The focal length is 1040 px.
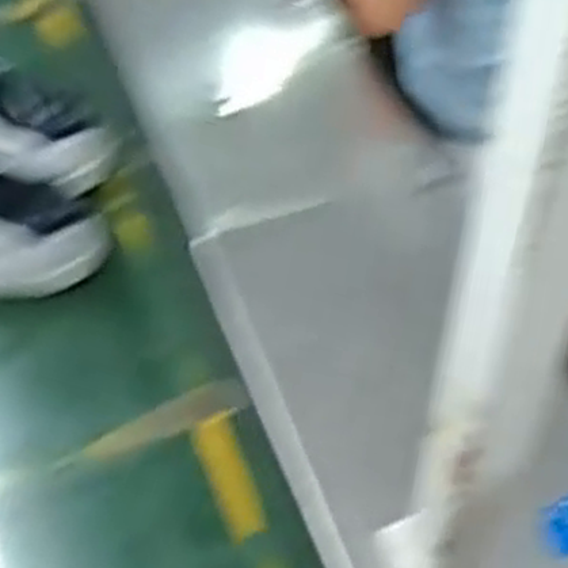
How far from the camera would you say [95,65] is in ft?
3.70

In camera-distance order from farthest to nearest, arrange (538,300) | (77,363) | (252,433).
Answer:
(77,363) > (252,433) > (538,300)

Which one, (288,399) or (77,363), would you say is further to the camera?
(77,363)

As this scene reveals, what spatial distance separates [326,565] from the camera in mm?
744

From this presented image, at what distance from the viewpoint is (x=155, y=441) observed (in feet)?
2.86

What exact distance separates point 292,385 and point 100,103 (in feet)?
1.38

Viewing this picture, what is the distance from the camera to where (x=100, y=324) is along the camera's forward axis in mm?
934

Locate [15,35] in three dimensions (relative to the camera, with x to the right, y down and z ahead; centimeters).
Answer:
(-29.3, -27.3, 115.4)

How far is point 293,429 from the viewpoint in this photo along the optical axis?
32.21 inches

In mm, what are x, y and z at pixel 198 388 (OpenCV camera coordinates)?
(-69, 84, 866)

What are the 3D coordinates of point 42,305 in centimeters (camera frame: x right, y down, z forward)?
(-21.1, 1.8, 94.2)

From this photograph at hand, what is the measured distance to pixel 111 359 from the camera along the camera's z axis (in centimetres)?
92.4

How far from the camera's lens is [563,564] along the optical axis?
2.380 ft

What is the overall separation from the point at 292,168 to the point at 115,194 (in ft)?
0.59

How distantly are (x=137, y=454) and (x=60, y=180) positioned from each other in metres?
0.25

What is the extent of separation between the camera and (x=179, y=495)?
85.0 cm

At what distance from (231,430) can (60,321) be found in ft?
0.63

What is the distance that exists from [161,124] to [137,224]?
0.366 feet

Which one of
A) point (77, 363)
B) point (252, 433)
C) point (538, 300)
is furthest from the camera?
point (77, 363)

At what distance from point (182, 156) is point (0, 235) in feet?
0.69

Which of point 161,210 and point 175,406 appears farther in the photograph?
point 161,210

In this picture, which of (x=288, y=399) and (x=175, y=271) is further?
(x=175, y=271)

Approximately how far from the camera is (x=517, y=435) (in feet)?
1.71
